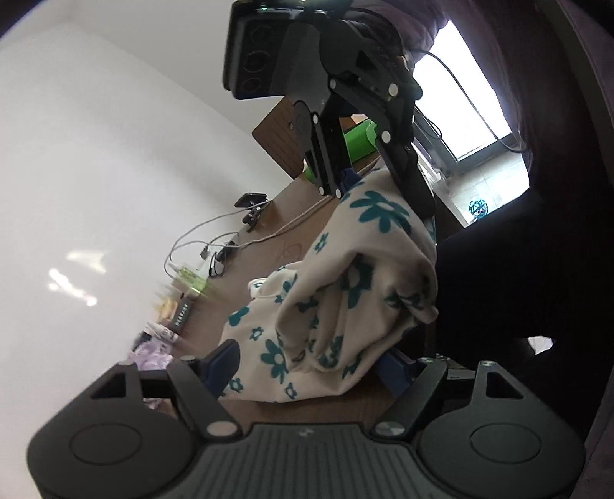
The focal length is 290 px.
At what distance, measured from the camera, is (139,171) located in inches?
35.51

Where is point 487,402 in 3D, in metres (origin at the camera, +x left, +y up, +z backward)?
(-0.050, -0.034, -0.062)

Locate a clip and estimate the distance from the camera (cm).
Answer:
[251,209], 73.4 cm

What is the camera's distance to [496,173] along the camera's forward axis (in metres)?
1.129

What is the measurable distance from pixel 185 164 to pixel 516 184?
1.468m

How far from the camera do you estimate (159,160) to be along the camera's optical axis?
978 mm

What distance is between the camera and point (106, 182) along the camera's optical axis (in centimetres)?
79.8

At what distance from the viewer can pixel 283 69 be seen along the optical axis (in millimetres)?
193

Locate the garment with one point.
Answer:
(338, 299)

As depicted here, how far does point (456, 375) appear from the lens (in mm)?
90

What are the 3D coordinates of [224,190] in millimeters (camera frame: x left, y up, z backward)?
(354, 372, -1146)

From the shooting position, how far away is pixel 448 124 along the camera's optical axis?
1.216 m

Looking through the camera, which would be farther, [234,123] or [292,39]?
[234,123]

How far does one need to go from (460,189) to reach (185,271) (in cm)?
132.2

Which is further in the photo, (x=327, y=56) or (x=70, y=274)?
(x=70, y=274)

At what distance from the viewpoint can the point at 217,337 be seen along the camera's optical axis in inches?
17.30

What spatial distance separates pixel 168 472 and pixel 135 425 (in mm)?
19

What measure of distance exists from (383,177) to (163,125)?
128.7cm

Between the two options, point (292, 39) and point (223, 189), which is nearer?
point (292, 39)
